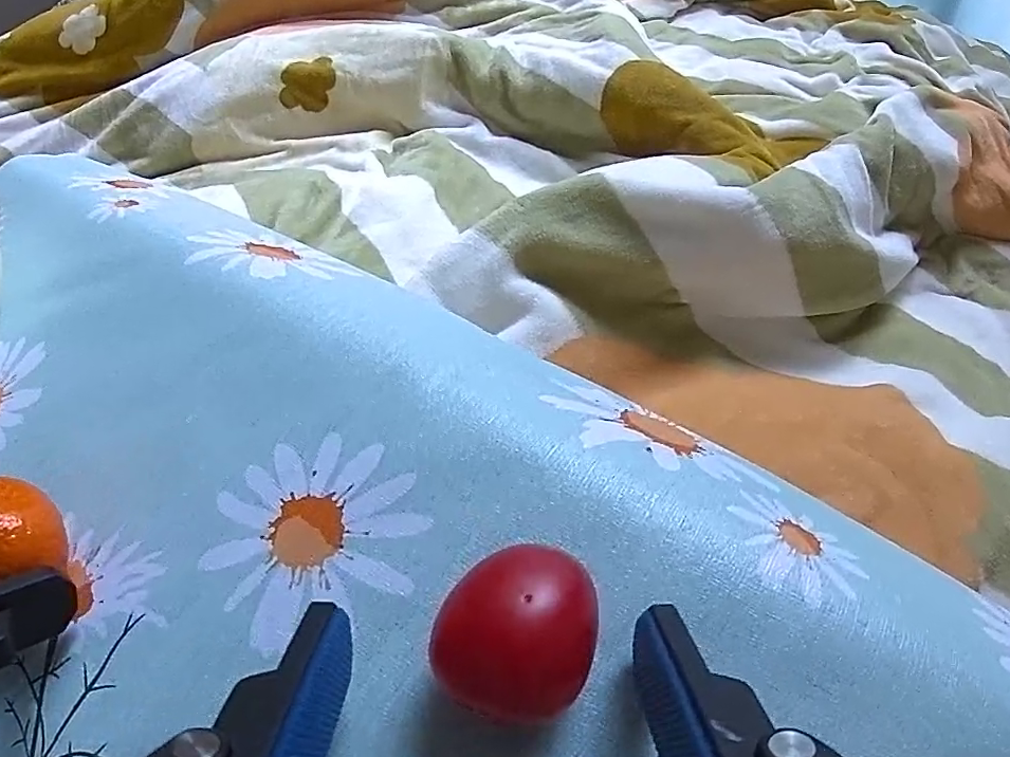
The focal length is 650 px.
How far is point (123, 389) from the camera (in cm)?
18.0
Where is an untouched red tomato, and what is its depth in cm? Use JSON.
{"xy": [515, 632], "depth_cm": 10.9}
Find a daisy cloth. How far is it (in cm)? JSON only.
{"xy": [233, 371], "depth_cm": 17.7}
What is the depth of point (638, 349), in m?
0.354
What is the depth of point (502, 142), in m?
0.506
